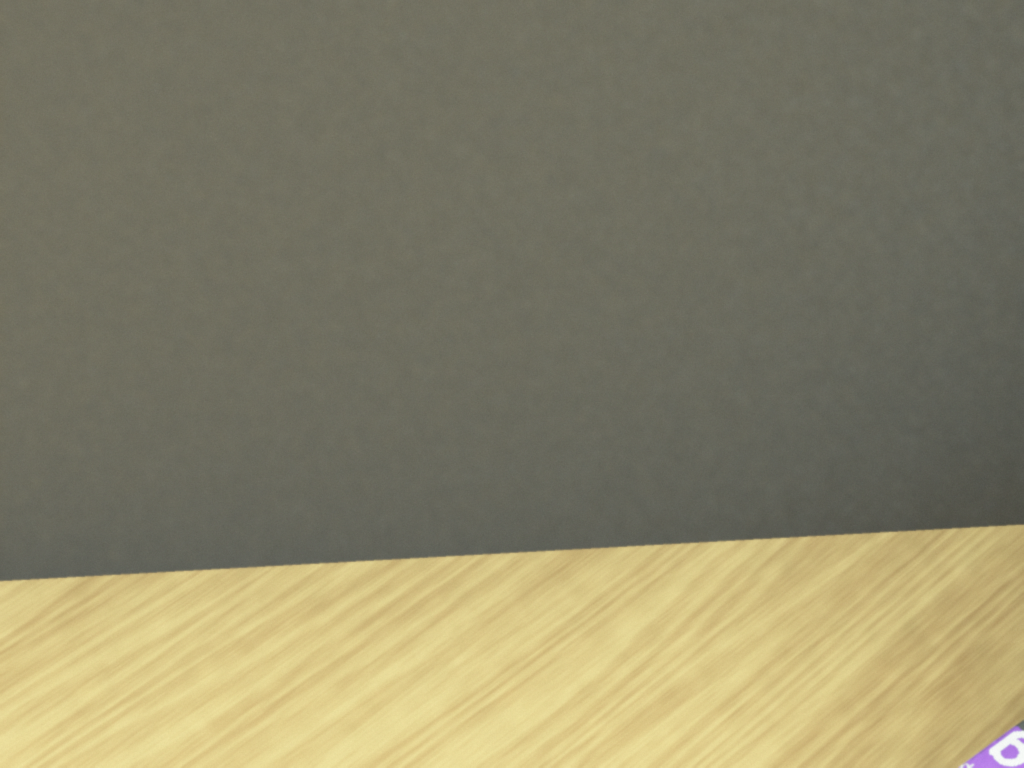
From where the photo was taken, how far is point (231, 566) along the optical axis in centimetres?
63.6

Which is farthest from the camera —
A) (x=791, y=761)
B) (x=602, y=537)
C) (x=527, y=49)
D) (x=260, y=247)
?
(x=602, y=537)

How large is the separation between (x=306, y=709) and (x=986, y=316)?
7.66 inches

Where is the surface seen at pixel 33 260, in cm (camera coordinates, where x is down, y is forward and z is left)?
(-2.8, 54.9, 10.8)

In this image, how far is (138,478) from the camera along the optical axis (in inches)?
23.89

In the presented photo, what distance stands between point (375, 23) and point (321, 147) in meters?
0.036

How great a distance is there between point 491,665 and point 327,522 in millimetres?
56

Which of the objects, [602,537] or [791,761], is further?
[602,537]

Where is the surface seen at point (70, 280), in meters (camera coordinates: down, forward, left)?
(-0.024, 0.555, 0.101)

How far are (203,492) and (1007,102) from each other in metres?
0.221

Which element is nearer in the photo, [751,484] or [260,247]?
[260,247]

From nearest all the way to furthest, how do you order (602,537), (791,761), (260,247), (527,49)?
(527,49), (260,247), (791,761), (602,537)

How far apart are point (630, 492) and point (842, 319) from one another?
7.7 cm

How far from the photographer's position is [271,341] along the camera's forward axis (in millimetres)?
576

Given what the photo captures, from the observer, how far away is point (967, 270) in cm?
58.0

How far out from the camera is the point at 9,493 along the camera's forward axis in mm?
606

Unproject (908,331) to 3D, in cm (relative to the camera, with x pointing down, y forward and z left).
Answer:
(-1.3, 59.4, -9.7)

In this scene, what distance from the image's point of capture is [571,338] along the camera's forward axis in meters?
0.585

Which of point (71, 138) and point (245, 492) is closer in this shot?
point (71, 138)

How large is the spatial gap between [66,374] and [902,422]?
0.210 metres

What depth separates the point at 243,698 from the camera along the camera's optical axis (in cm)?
60.8

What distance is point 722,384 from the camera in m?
0.602

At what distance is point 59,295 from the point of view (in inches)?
21.96
